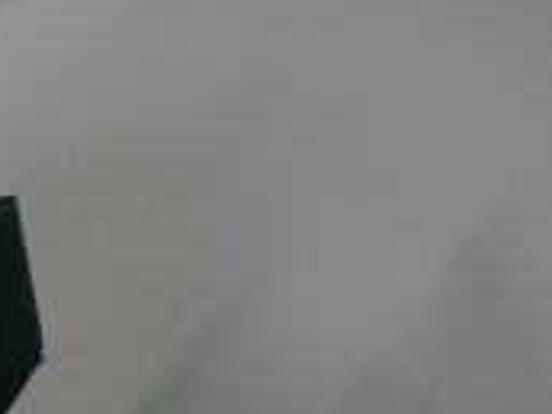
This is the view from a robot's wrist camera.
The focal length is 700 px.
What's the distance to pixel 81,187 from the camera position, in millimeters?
156 millimeters
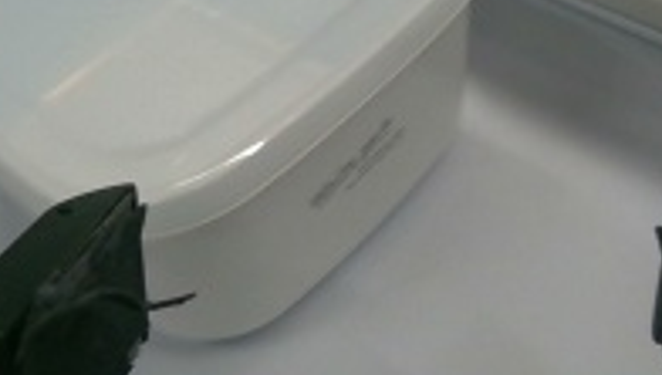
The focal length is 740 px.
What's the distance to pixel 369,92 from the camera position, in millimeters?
142 millimeters
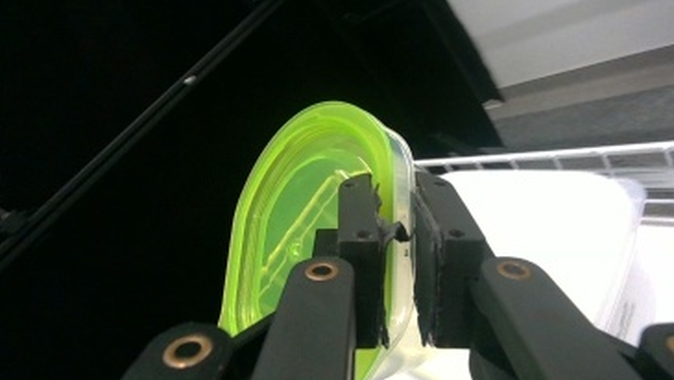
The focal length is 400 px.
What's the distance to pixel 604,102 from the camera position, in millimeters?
1433 millimeters
